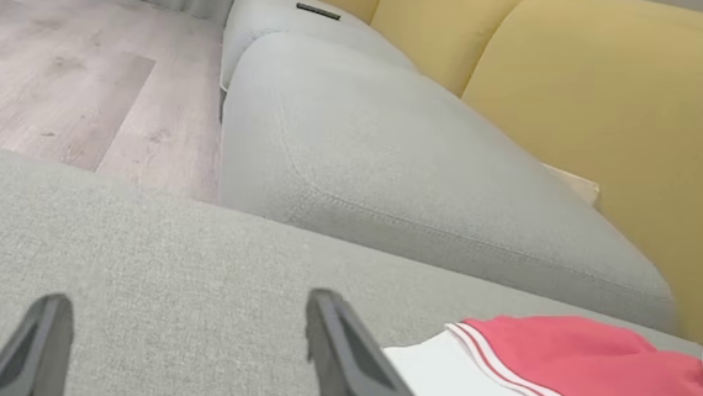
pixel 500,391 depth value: 0.349 metres.
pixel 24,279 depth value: 0.289 metres.
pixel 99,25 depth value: 2.564 metres.
